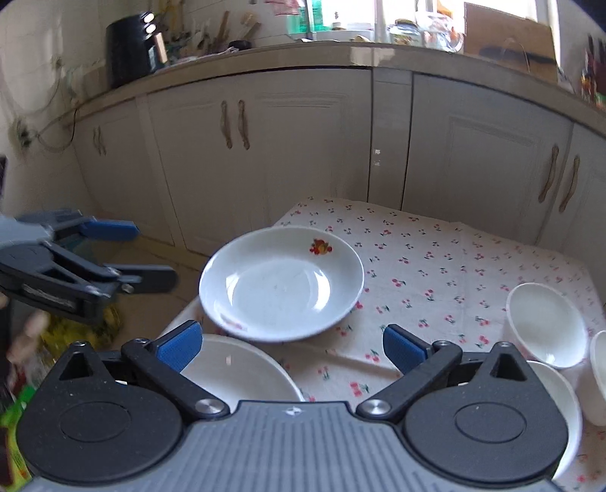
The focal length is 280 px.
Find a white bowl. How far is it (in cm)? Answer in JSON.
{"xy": [278, 284], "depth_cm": 33.6}
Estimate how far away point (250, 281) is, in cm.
34.3
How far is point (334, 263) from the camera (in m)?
0.34
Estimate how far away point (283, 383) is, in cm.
20.6
